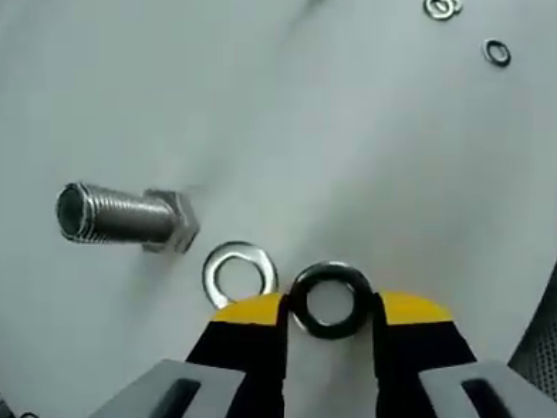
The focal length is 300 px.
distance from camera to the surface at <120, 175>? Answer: ~15.4cm
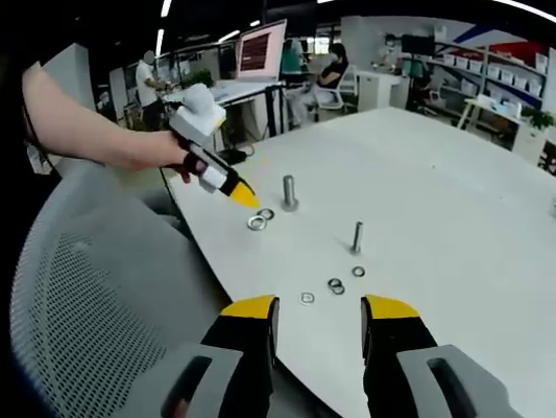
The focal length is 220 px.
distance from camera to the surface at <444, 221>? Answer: ~34.2cm
